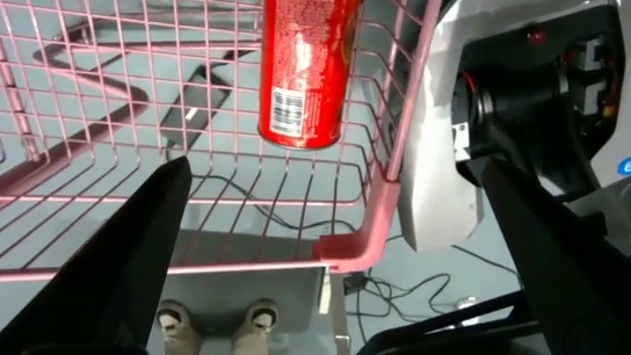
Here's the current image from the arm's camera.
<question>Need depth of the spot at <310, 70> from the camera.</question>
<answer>0.240 m from the camera.</answer>
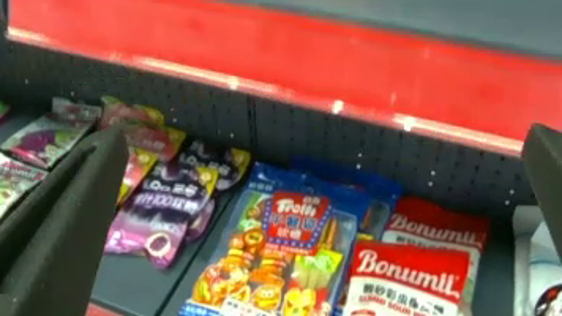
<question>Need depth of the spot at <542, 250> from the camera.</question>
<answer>0.572 m from the camera.</answer>
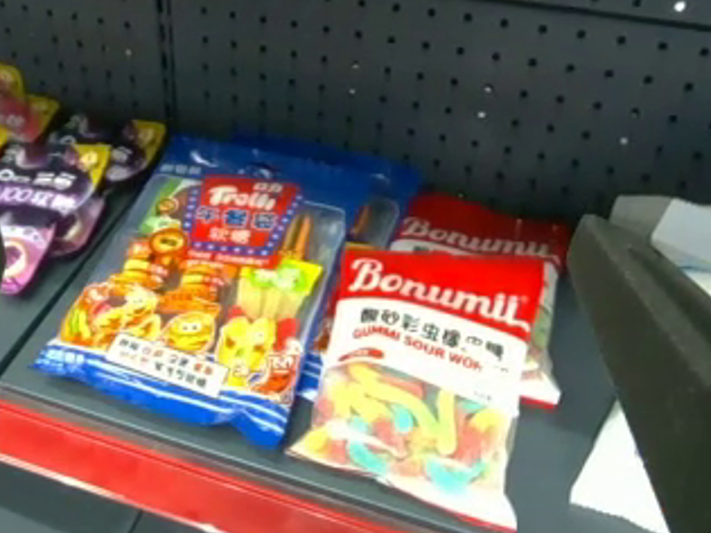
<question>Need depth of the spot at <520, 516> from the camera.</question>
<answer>0.414 m from the camera.</answer>
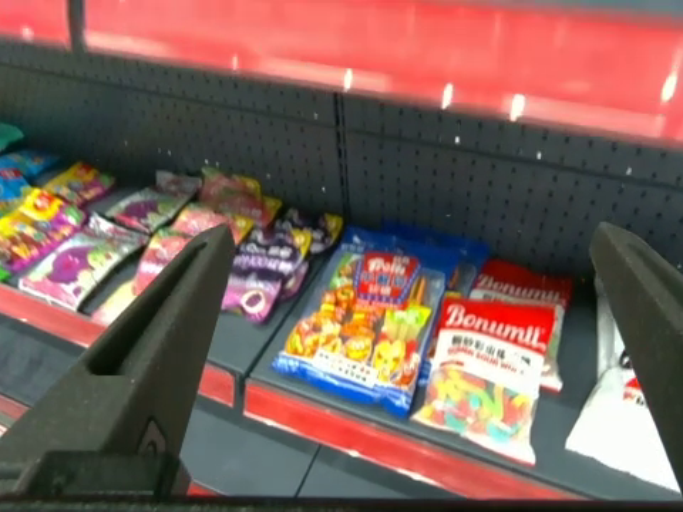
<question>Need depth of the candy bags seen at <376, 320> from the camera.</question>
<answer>0.539 m from the camera.</answer>
